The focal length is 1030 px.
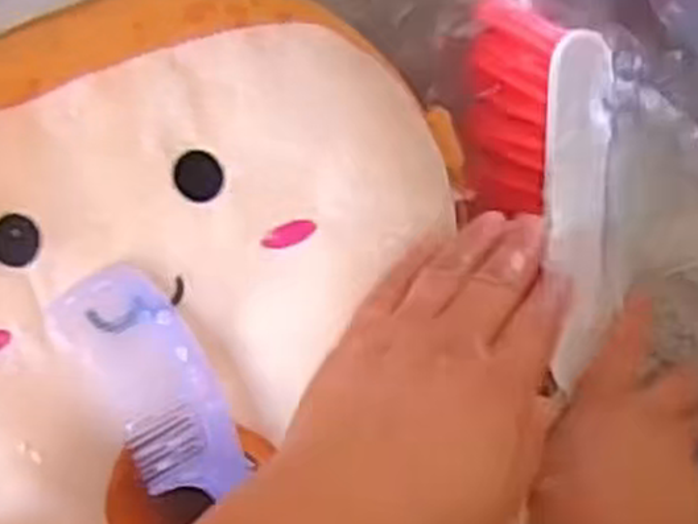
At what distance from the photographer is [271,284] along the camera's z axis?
0.40m

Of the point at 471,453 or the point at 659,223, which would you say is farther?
the point at 659,223

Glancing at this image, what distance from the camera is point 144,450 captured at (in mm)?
397

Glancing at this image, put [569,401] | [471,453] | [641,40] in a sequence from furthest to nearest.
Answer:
[641,40]
[569,401]
[471,453]

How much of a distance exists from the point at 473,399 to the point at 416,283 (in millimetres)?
56

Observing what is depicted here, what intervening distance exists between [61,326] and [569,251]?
0.24 m

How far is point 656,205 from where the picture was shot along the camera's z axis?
0.53m

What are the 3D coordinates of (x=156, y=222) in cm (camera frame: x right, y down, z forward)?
(-7.3, -1.5, 38.9)

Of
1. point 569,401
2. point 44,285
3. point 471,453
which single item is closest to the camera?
point 471,453

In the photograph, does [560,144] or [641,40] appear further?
[641,40]

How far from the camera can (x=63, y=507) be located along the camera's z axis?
0.40 meters

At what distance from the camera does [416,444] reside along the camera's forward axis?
0.32 metres

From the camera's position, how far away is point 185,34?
1.322 feet

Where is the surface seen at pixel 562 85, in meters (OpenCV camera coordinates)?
(0.096, -0.079, 0.476)

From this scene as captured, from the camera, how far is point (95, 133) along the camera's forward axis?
0.39 m

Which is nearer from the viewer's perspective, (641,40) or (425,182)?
(425,182)

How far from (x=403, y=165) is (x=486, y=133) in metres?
0.10

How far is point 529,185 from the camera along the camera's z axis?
1.583ft

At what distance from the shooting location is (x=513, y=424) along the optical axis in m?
0.34

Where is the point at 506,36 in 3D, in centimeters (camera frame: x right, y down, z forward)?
(7.5, -10.7, 50.3)

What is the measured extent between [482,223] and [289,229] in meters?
0.08

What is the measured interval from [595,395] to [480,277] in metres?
0.13

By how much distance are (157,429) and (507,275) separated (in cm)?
14.6
